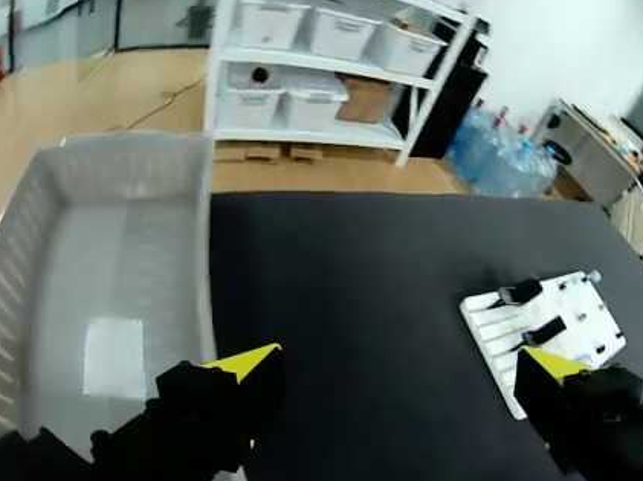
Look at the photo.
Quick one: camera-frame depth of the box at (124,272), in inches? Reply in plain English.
The depth at the box at (124,272) is 11 inches.
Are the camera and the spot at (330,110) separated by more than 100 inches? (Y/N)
N
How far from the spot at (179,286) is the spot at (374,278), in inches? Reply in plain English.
The spot at (179,286) lies at a distance from the spot at (374,278) of about 8 inches.
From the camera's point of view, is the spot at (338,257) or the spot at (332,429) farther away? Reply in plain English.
Comparing the spot at (338,257) and the spot at (332,429), the more distant object is the spot at (338,257).
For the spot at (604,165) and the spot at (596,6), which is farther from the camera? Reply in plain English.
Of the spot at (604,165) and the spot at (596,6), the one farther from the camera is the spot at (604,165).
